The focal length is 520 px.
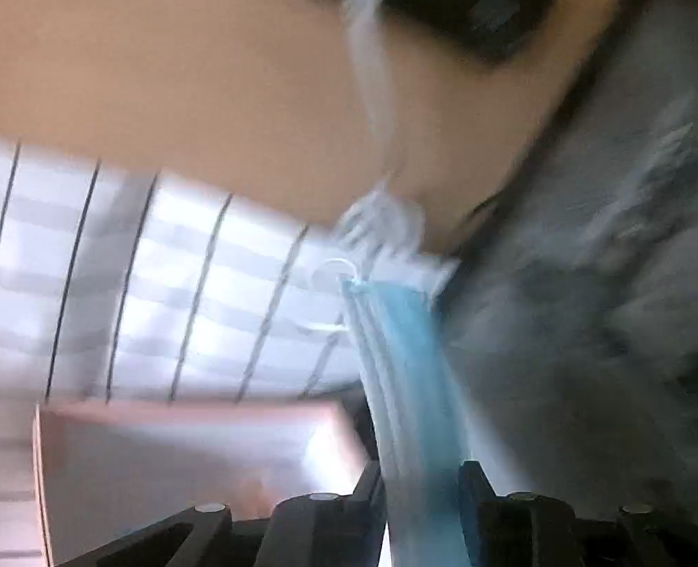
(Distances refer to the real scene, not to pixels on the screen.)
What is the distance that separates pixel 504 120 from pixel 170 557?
0.351 m

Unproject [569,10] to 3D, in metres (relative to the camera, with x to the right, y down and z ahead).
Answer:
(0.143, -0.196, 0.304)

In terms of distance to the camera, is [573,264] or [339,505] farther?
[573,264]

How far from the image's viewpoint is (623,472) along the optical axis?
21.4 cm

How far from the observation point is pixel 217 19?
0.245m

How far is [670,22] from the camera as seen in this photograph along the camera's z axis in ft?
0.704

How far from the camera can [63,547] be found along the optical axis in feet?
0.606

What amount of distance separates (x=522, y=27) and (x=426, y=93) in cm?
7.9

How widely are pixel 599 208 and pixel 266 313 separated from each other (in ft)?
0.665

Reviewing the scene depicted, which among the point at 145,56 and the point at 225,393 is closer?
the point at 145,56

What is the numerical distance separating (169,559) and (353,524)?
0.123 feet

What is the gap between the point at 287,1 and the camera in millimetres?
254

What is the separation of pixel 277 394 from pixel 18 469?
0.178 m

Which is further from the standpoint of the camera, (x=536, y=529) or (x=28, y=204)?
(x=28, y=204)

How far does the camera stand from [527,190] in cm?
28.3

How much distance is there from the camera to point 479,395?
0.975ft

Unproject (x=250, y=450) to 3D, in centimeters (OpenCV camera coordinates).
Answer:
(-6.7, 10.8, 32.9)

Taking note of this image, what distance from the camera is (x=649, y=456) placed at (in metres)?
0.204

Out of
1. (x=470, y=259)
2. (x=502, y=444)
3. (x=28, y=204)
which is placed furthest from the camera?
(x=470, y=259)

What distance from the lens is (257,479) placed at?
0.318m

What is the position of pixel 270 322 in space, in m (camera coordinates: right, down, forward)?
(-0.050, 0.024, 0.327)

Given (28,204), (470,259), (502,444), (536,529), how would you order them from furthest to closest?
(470,259) > (502,444) > (28,204) > (536,529)

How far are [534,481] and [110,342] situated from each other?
0.268 meters
